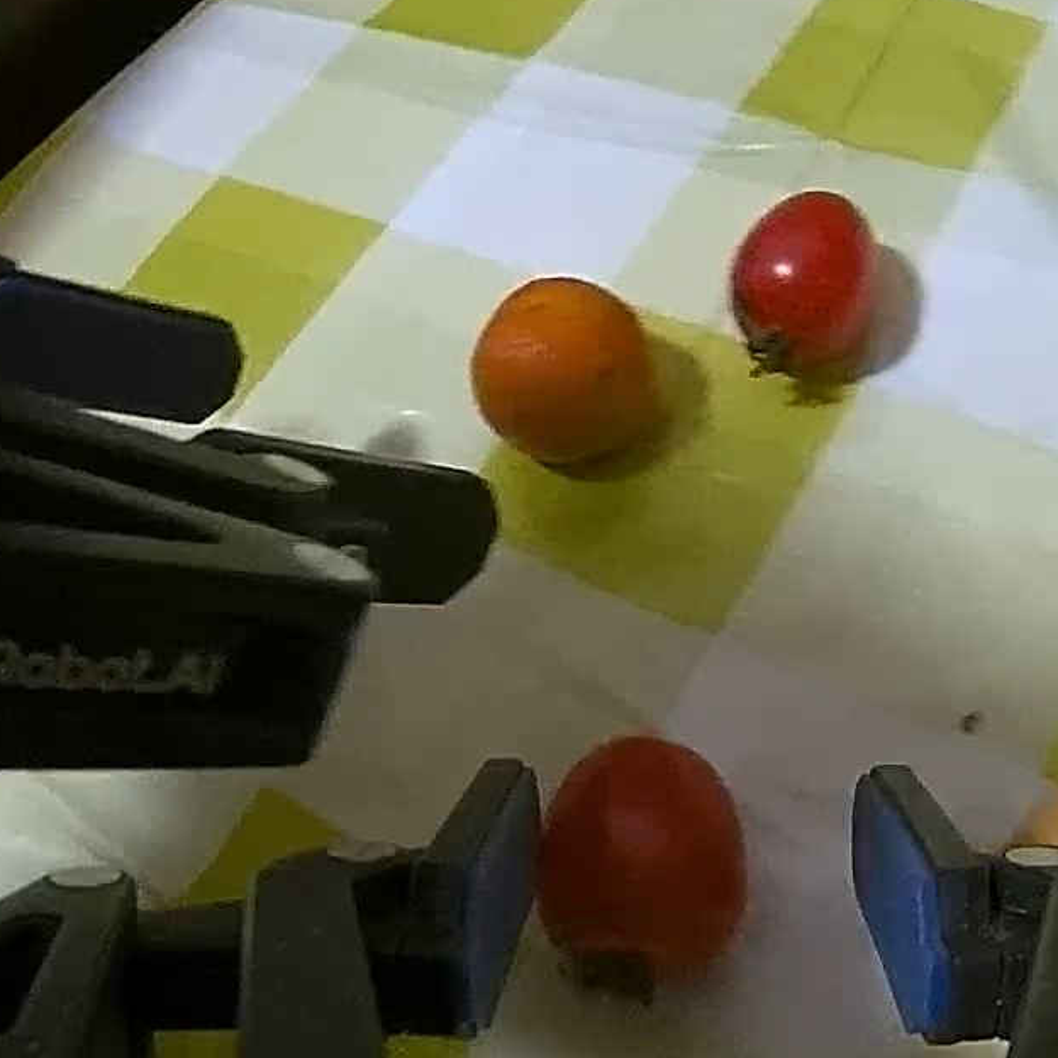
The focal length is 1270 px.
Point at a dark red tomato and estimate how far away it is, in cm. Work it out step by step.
Location: (807, 260)
Endpoints: (803, 194), (803, 373)
Span in pixels = 373 - 194 = 179 px
True span ≈ 3.3 cm
Distance from the camera = focal length · true span / span in pixels = 1270 · 3.3 / 179 = 23.4 cm
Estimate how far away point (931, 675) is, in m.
0.197
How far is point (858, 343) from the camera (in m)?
0.234
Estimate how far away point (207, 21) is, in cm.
32.8
